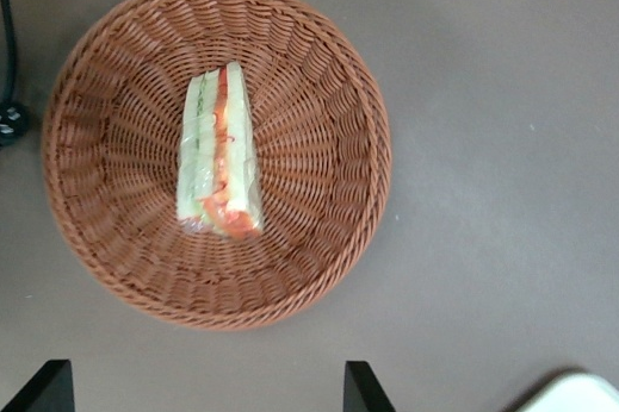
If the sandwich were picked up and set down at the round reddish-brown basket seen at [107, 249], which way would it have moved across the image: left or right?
left
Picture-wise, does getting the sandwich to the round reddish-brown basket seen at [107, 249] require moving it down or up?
down
